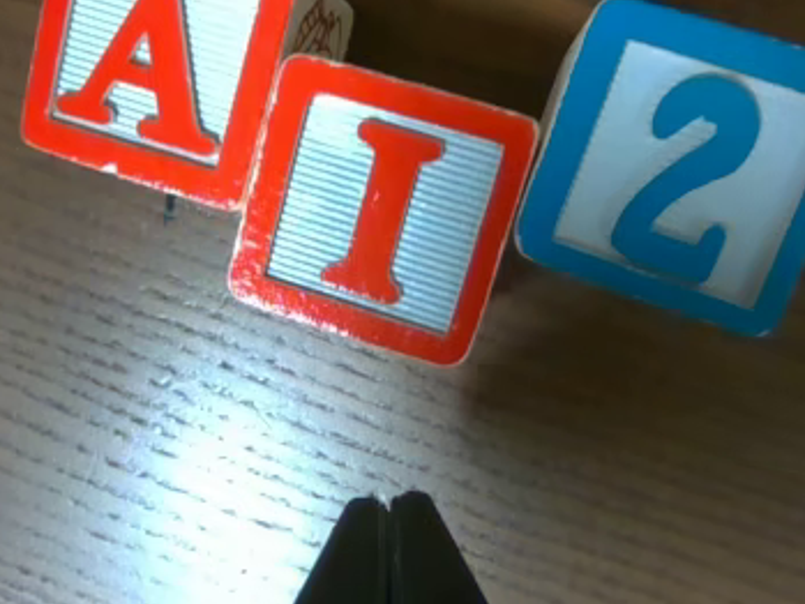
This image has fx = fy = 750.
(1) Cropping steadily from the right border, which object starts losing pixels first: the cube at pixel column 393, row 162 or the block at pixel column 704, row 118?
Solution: the block
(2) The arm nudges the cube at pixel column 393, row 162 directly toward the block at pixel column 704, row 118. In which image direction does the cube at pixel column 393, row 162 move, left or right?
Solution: right
